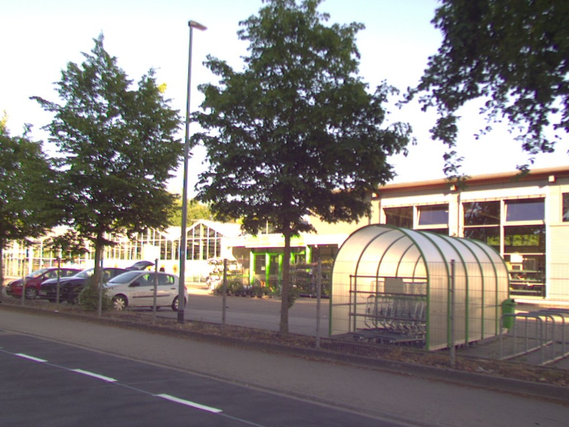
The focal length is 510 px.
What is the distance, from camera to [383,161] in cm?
1125

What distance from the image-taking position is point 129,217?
15.1 m

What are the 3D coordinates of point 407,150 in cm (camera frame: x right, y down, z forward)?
(258, -127, 1086)

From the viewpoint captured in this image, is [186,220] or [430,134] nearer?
[430,134]

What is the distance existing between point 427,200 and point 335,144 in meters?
21.5

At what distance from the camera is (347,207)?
37.8ft

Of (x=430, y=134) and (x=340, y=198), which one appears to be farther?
(x=340, y=198)

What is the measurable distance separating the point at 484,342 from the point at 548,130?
6.16 meters

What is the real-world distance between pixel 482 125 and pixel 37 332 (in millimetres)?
10530

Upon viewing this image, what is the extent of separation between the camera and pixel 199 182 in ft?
37.1

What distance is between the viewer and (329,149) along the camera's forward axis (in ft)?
32.4

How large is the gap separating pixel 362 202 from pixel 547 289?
465 centimetres

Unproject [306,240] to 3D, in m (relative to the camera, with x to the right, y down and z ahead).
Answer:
(1.29, 1.57, 30.66)

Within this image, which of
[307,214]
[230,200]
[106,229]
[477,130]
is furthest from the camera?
[106,229]

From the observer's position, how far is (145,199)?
15341 millimetres

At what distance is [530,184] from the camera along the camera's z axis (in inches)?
1052

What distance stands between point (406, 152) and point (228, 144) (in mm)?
3798

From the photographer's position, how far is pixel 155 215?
14849mm

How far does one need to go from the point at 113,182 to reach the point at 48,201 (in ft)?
8.48

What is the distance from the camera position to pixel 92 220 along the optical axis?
14.3m

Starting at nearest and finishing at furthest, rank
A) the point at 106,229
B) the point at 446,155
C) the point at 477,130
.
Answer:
the point at 446,155 → the point at 477,130 → the point at 106,229

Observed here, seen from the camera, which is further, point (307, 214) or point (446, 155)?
point (307, 214)

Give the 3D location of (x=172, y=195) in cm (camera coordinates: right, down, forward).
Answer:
(-338, -54, 1541)
